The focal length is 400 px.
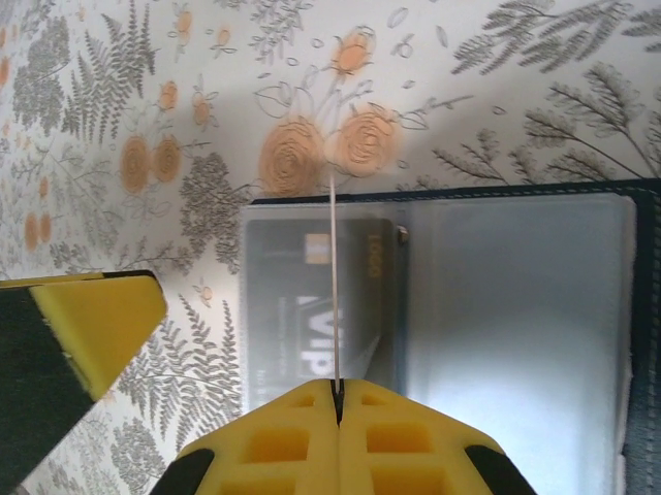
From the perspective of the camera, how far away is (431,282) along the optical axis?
0.469 ft

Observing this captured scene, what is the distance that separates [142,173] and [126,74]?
0.08m

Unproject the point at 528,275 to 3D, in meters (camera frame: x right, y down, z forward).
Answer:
(0.060, 0.009, 0.124)

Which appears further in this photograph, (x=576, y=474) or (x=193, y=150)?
(x=193, y=150)

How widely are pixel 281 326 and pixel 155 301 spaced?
44 mm

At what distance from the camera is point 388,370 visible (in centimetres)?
14.3

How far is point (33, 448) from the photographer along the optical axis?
0.336ft

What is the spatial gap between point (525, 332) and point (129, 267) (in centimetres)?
25.8

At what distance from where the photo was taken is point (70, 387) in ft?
0.35

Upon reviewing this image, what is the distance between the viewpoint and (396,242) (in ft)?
0.48

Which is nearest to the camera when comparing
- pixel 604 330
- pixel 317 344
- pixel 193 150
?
pixel 604 330

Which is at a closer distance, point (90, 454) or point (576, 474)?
point (576, 474)

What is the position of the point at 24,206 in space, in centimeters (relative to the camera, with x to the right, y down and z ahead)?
(-32.5, -4.2, 41.8)

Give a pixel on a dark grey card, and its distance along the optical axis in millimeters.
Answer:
[310,299], 136 millimeters

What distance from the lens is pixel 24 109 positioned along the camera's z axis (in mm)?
416

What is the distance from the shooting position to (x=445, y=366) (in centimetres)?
13.8

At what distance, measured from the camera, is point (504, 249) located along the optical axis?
129mm

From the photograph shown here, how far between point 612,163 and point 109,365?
15.5 centimetres
